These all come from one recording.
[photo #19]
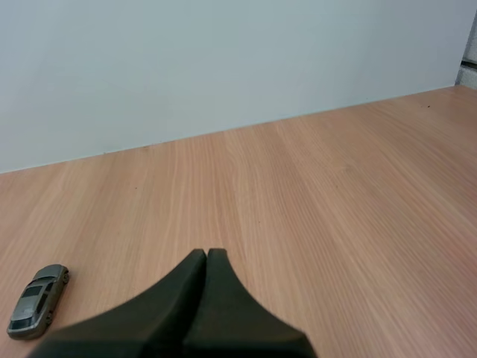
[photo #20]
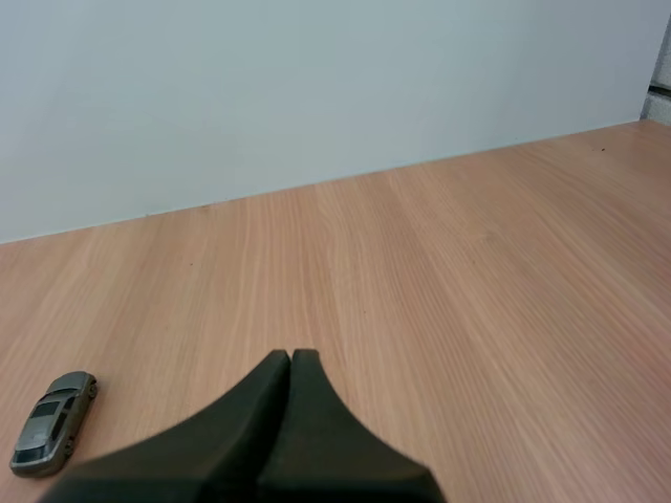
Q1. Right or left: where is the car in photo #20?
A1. left

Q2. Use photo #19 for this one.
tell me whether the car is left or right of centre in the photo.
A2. left

